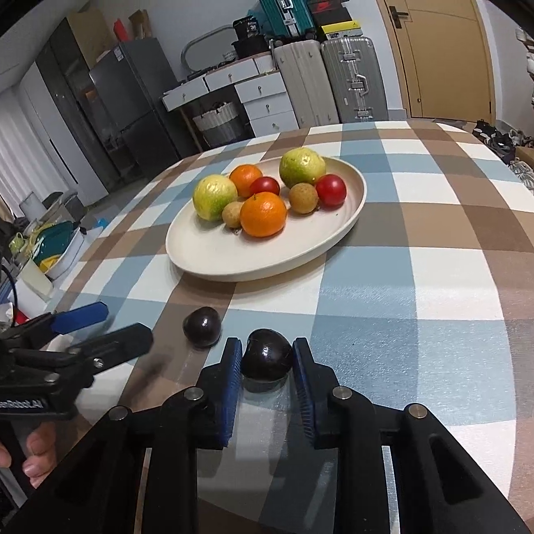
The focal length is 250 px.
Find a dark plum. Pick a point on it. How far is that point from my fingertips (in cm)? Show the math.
Where the fingertips would meet: at (268, 354), depth ≈ 12.9 cm
Dark plum: at (202, 325), depth ≈ 15.6 cm
Ahead = object depth − fingertip depth = 15.6 − 12.9 = 2.7 cm
Right of the fingertips ≈ -4.1 cm
Down from the fingertips ≈ -1.0 cm
Straight-line distance = √(ahead² + right² + down²) = √(2.7² + (-4.1)² + (-1.0)²) = 5.0 cm
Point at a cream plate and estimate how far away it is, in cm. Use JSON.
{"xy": [212, 250], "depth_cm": 23.3}
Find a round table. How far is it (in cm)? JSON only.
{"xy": [459, 287], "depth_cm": 13.2}
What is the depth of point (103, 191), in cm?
256.6
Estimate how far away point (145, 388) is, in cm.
15.8
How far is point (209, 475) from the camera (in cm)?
10.8
